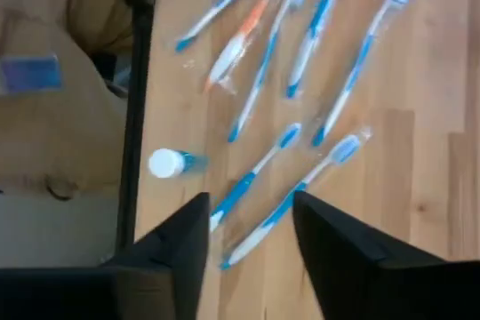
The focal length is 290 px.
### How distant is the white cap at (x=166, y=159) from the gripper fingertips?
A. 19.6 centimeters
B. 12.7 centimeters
B

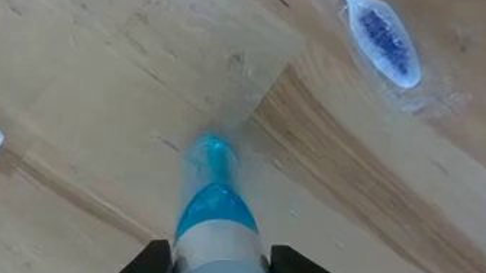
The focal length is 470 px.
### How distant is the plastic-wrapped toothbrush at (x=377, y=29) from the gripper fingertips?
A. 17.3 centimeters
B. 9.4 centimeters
B

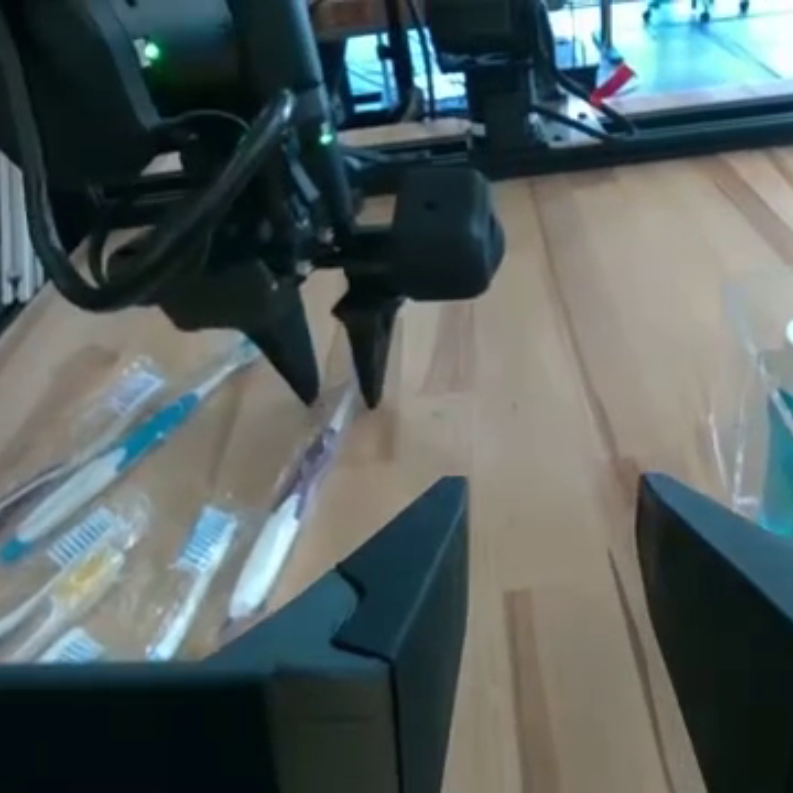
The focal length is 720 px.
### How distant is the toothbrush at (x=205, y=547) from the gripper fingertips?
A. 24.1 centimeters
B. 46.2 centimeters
A

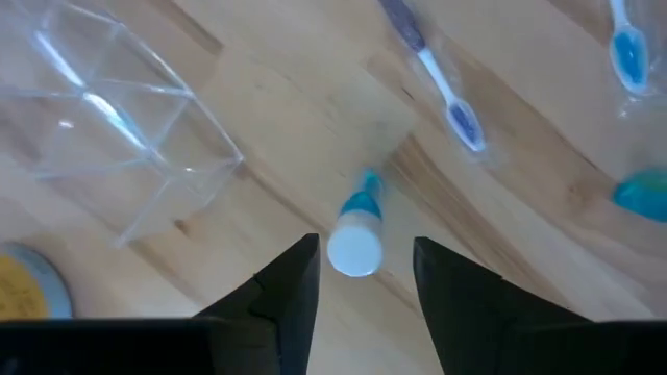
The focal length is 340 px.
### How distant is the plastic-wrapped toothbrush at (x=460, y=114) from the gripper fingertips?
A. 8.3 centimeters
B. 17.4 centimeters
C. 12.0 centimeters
C

